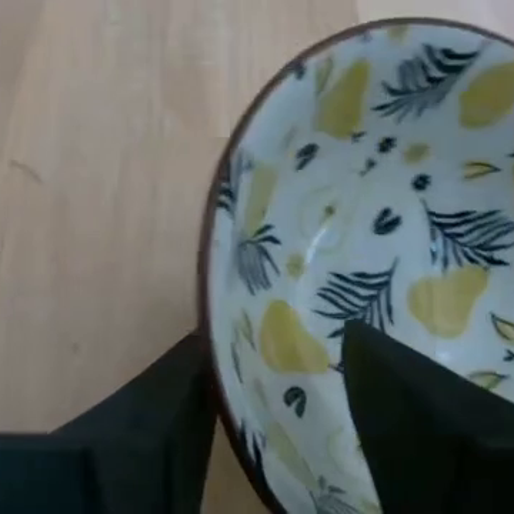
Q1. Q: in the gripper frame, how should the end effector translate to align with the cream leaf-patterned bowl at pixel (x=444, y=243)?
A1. 5.3 cm to the right, 1.2 cm up

